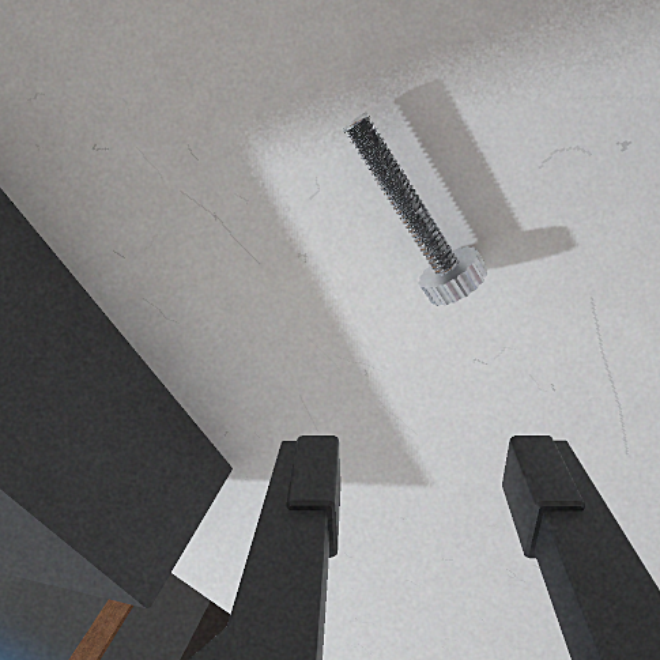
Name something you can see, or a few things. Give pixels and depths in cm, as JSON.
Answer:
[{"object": "bolt", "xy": [447, 266], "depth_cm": 10.4}]

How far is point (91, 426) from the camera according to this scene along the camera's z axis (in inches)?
6.66

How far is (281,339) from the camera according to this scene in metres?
0.154

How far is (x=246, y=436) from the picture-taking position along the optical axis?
0.651ft

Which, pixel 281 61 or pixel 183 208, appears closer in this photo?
pixel 281 61

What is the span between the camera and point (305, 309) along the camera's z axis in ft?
0.464

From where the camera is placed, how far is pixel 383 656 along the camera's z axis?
31.2 centimetres

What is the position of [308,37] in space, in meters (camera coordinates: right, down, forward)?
(-0.004, -0.056, 0.094)

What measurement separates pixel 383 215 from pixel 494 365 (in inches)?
1.96

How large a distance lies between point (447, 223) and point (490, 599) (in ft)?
0.588

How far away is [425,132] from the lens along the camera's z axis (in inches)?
3.84

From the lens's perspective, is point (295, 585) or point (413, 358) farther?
point (413, 358)

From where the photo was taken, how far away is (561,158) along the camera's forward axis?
0.300ft

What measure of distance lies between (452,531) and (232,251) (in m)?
0.133

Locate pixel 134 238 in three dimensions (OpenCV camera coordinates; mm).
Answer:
(-57, -27, 148)

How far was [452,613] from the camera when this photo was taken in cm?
23.6

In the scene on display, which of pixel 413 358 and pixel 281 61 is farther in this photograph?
pixel 413 358

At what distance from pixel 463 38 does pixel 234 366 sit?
4.75 inches
